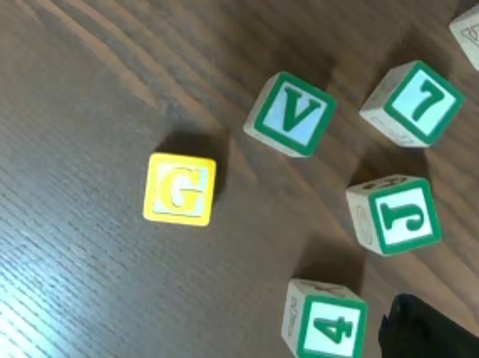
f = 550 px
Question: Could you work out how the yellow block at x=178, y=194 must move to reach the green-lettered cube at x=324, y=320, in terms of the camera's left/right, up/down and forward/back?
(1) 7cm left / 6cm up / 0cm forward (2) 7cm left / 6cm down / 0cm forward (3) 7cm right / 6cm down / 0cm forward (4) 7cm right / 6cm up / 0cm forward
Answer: 3

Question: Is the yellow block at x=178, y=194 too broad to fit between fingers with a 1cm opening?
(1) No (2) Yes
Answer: 2

